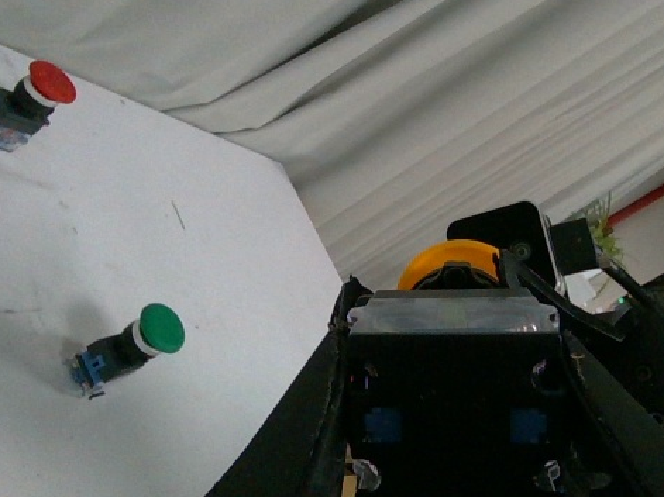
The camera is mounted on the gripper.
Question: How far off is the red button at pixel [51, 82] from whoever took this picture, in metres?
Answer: 0.424 m

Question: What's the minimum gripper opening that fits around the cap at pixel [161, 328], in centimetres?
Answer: 3.0 cm

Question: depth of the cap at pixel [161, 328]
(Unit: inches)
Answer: 15.3 in

